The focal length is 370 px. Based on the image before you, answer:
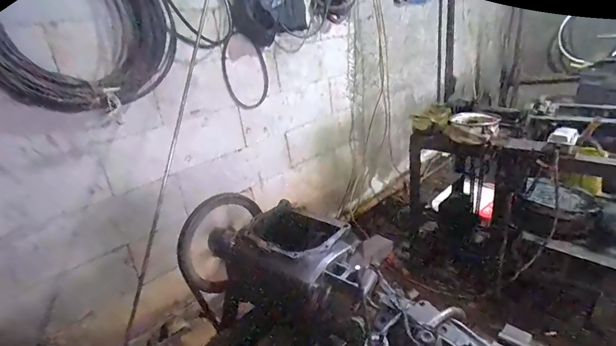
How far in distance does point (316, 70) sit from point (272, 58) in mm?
306

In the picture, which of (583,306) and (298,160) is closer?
(583,306)

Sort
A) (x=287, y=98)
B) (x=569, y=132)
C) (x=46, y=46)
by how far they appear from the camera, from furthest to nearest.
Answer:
(x=287, y=98), (x=569, y=132), (x=46, y=46)

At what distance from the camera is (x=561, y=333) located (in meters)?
1.352

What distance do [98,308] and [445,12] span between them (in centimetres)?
261.5

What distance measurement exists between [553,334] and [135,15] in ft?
6.060

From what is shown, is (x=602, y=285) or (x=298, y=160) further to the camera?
(x=298, y=160)

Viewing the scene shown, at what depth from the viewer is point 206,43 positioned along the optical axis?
141.8 cm

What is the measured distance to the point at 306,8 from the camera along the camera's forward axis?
172.7 centimetres

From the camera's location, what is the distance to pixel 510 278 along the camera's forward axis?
143.2 centimetres

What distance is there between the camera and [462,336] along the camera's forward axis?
510 mm

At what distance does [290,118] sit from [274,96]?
16.1cm

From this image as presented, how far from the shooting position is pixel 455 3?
8.351ft

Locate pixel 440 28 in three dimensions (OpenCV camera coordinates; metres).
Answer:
(0.912, -0.995, 2.549)

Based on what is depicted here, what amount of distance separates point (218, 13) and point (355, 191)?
1228 millimetres

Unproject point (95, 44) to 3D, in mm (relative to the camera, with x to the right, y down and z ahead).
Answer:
(-666, -403, 1158)

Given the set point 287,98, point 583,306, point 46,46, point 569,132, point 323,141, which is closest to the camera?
point 46,46

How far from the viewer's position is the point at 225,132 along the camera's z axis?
1.576 m

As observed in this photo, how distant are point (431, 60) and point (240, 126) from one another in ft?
5.365

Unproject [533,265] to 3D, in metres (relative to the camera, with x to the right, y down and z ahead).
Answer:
(0.852, 0.351, 1.395)

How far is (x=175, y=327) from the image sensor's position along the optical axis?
1.559m

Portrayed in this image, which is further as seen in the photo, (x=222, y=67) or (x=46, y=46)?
(x=222, y=67)

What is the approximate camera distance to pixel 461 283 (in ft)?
5.057
